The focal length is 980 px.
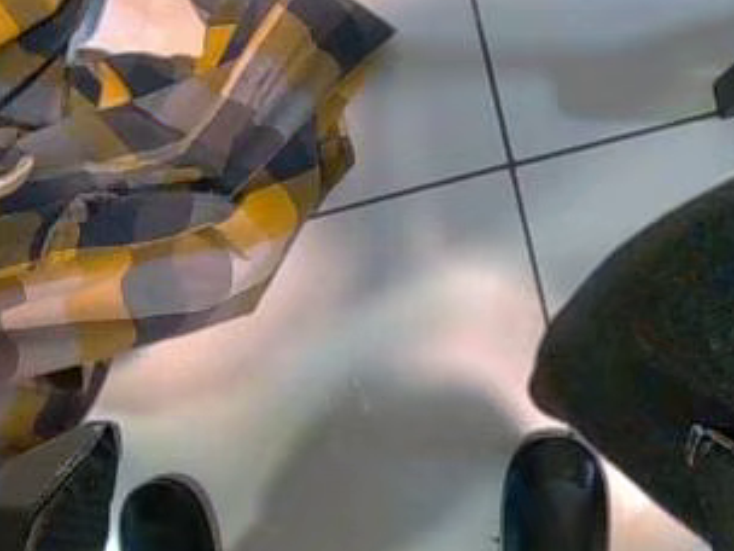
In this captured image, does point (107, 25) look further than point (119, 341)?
Yes

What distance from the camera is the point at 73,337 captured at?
520 mm

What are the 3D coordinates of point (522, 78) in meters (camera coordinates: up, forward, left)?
(0.132, 0.669, -0.104)

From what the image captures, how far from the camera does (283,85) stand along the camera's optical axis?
598 millimetres

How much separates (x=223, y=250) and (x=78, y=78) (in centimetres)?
22.6

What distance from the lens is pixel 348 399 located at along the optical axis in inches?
26.69

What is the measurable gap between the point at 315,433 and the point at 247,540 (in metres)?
0.09

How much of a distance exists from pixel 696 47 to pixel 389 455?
338mm

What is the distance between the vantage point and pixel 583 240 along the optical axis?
0.66m

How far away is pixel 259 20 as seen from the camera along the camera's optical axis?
2.078 ft

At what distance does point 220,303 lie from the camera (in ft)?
1.89

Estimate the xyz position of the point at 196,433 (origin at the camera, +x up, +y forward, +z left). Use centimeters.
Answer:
(-11.4, 69.6, 12.3)

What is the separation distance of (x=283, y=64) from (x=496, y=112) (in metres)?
0.16

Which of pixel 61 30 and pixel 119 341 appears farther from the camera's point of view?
pixel 61 30

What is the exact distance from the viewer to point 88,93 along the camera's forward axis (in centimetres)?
70.1

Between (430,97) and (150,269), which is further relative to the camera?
(430,97)

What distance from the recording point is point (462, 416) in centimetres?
66.4

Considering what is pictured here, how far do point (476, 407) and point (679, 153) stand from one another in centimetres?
21.3

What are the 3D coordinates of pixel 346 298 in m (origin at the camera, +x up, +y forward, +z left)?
(-0.016, 0.681, 0.015)

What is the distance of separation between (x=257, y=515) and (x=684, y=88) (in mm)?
411

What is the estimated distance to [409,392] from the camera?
26.41 inches
